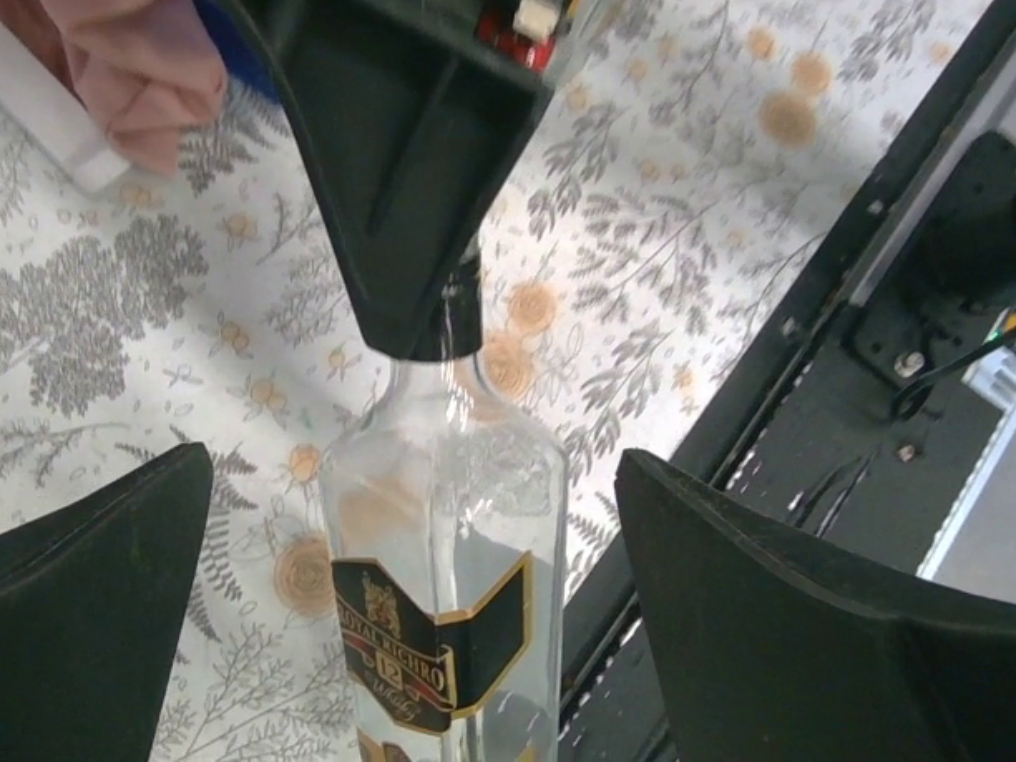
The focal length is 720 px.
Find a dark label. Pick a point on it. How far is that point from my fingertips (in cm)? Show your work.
Where the fingertips would meet: at (416, 461), depth: about 14.9 cm
Dark label: at (430, 661), depth: about 21.7 cm
Forward = object depth - fingertip depth = 21.7 - 14.9 = 6.8 cm
Right of the fingertips: about 0.3 cm
Down from the fingertips: about 7.0 cm
Distance = sqrt(forward^2 + right^2 + down^2) = sqrt(6.8^2 + 0.3^2 + 7.0^2) = 9.8 cm
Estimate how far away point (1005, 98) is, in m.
0.49
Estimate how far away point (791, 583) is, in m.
0.08
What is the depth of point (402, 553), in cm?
20.8
